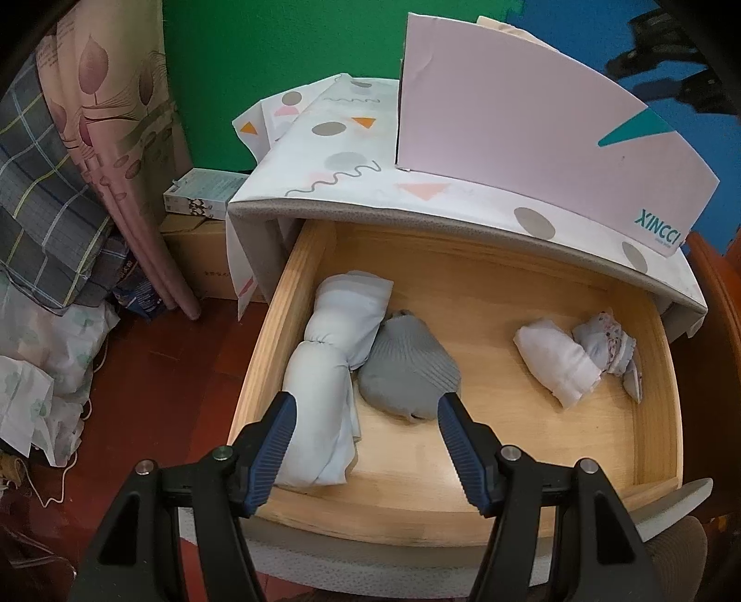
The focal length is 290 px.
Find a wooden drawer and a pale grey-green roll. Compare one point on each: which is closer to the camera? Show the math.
Wooden drawer: at (472, 291), depth: about 29.8 cm
Pale grey-green roll: at (407, 373), depth: about 21.6 cm
Depths: 21.6 < 29.8
Closer: pale grey-green roll
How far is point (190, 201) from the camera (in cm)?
47.7
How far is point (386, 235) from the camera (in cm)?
32.1
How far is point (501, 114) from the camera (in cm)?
12.7
